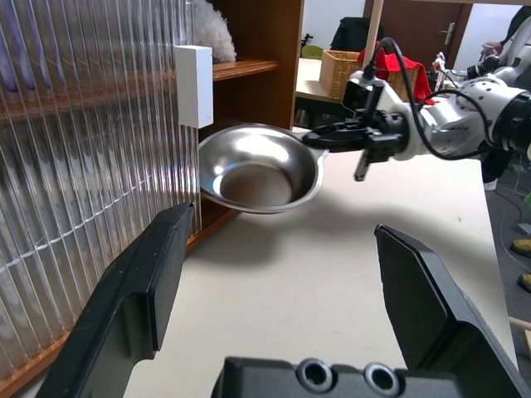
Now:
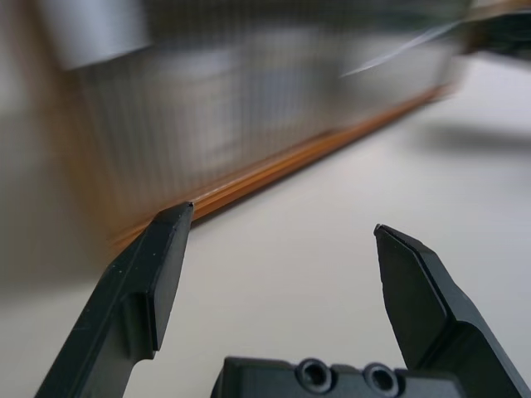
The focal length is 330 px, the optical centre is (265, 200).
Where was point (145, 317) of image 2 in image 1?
on the gripper
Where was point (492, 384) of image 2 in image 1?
on the gripper
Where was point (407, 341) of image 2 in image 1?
on the gripper
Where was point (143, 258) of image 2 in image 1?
on the gripper
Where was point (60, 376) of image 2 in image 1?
on the gripper
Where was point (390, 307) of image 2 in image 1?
on the gripper
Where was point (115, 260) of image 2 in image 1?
on the gripper
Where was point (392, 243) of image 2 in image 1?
on the gripper
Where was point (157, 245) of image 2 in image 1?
on the gripper
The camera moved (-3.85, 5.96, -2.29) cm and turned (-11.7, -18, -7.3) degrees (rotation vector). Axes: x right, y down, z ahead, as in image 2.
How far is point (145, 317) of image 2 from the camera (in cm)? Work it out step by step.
In image 1: it moves with the camera, so can't triangulate
Depth ≈ 7.0 cm
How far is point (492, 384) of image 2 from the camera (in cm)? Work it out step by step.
In image 1: it moves with the camera, so can't triangulate
Depth ≈ 6.4 cm
